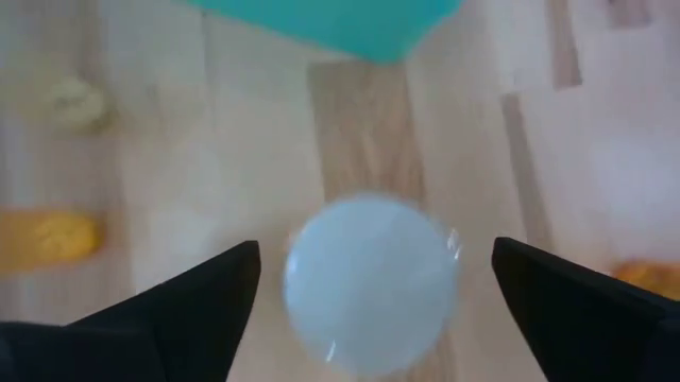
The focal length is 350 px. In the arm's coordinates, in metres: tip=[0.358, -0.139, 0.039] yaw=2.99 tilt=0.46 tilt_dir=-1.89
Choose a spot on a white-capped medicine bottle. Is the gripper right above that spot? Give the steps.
White-capped medicine bottle: at (371, 281)
Going straight down, the gripper lands at: (374, 254)
Error right in the picture ~ -0.002 m
Error up in the picture ~ -0.007 m
Picture right, in the arm's axes = (cos(yaw), sin(yaw)) = (cos(2.99), sin(2.99)) = (-0.989, 0.151)
Picture up, in the arm's axes = (-sin(yaw), cos(yaw)) = (-0.151, -0.989)
Move = error right * picture right + error up * picture up = -0.002 * (-0.989, 0.151) + (-0.007) * (-0.151, -0.989) = (0.003, 0.007) m
Target = tip + move = (0.358, -0.139) + (0.003, 0.007) = (0.361, -0.132) m
Distance to move = sqrt(0.003**2 + 0.007**2) = 0.008 m
Lined up (within 0.02 m)? 0.008 < 0.02, so yes
